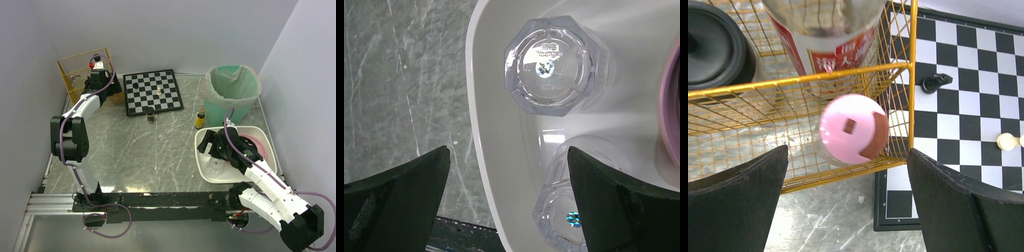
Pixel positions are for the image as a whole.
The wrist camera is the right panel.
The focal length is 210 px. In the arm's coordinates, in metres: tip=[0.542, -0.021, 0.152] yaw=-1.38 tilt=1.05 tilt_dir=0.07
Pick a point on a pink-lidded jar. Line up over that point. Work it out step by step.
Pink-lidded jar: pixel (853, 135)
Spot straight below the gripper: (847, 151)
Gap right in the picture ≈ -0.002 m
Gap up in the picture ≈ 0.007 m
Picture right, in the arm's axes = (cos(yaw), sin(yaw)) = (cos(-1.38), sin(-1.38)) = (0.190, -0.982)
Picture up, in the arm's axes = (-sin(yaw), cos(yaw)) = (0.982, 0.190)
Move = gap right × picture right + gap up × picture up = -0.002 × (0.190, -0.982) + 0.007 × (0.982, 0.190) = (0.006, 0.003) m
Goal = tip + move = (0.542, -0.021) + (0.006, 0.003) = (0.548, -0.018) m
Length of the move = √(0.006² + 0.003²) = 0.007 m
Lined up to begin with (within 0.02 m)? 0.007 < 0.02, so yes
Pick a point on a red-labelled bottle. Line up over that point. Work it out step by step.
Red-labelled bottle: pixel (830, 31)
Spot straight below the gripper: (847, 151)
Gap right in the picture ≈ -0.019 m
Gap up in the picture ≈ 0.058 m
Picture right, in the arm's axes = (cos(yaw), sin(yaw)) = (cos(-1.38), sin(-1.38)) = (0.190, -0.982)
Picture up, in the arm's axes = (-sin(yaw), cos(yaw)) = (0.982, 0.190)
Move = gap right × picture right + gap up × picture up = -0.019 × (0.190, -0.982) + 0.058 × (0.982, 0.190) = (0.053, 0.030) m
Goal = tip + move = (0.542, -0.021) + (0.053, 0.030) = (0.595, 0.009) m
Length of the move = √(0.053² + 0.030²) = 0.061 m
Lined up to begin with (within 0.02 m)? 0.061 ≥ 0.02, so no
